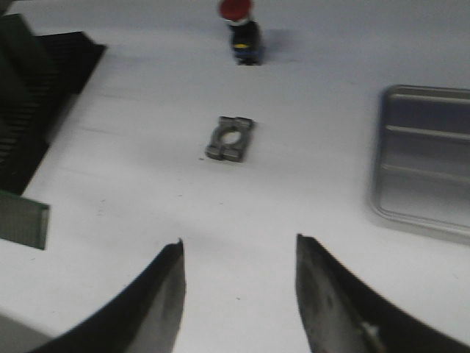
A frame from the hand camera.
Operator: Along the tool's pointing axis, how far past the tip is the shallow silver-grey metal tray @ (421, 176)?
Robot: Estimated 8.4 in.
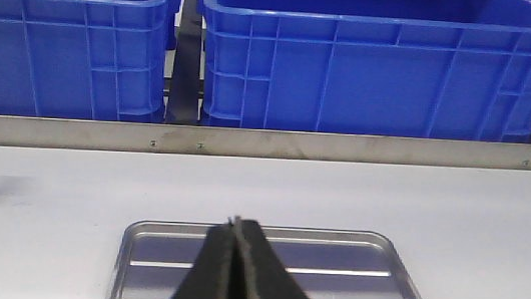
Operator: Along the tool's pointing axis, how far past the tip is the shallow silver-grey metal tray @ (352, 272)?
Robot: Estimated 9.9 in.
